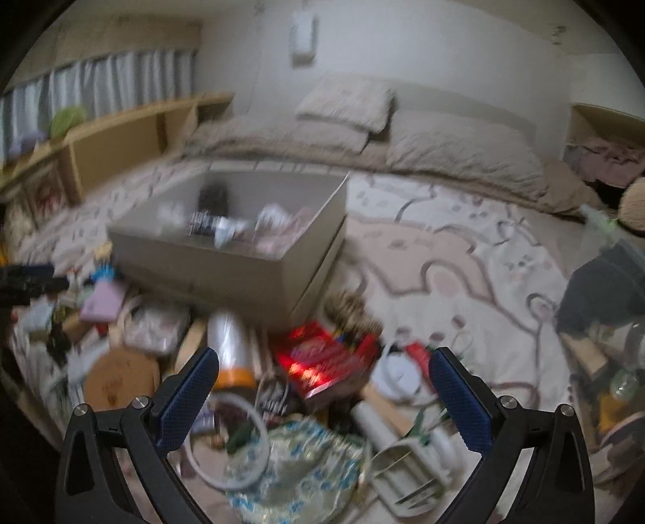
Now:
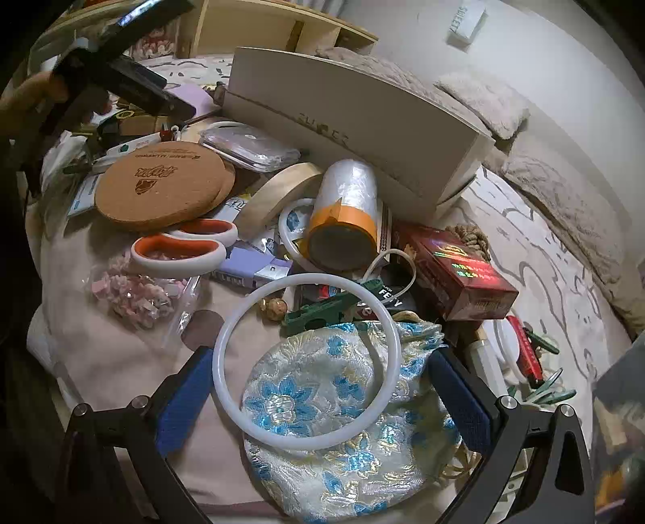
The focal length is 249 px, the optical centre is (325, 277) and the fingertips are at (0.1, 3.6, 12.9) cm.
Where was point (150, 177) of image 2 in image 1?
[112, 390]
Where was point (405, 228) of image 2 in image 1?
[274, 346]
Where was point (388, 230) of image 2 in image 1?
[266, 349]
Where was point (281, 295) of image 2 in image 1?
[218, 432]
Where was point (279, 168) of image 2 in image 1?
[180, 340]
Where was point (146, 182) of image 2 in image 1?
[112, 397]
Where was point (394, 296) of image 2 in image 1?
[280, 404]
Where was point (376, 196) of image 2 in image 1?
[243, 338]
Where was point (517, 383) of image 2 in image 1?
[432, 400]
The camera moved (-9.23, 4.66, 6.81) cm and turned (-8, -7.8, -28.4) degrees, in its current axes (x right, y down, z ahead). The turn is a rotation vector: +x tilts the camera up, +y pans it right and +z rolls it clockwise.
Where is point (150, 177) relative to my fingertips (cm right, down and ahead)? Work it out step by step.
Same point in image 1: (112, 390)
Lens distortion: too large to triangulate
Estimated depth ≈ 12.4 cm
Right of the camera ≈ -11.5 cm
Down from the camera ≈ -6.6 cm
From the fingertips = (right, down, depth) - fingertips = (-11.5, -6.6, 12.4) - (0.1, 3.6, 12.9) = (-11.6, -10.2, -0.5) cm
Would the fingertips close on that exact spot? no
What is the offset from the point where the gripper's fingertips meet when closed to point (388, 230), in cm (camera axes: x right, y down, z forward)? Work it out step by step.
Same point in image 1: (266, 349)
Lens distortion: too large to triangulate
Estimated depth ≈ 17.8 cm
Right of the camera ≈ 4.7 cm
Down from the camera ≈ -3.4 cm
From the fingertips = (right, down, depth) - fingertips = (4.7, -3.4, 17.8) - (0.1, 3.6, 12.9) = (4.6, -7.0, 4.9) cm
Would the fingertips close on that exact spot? no
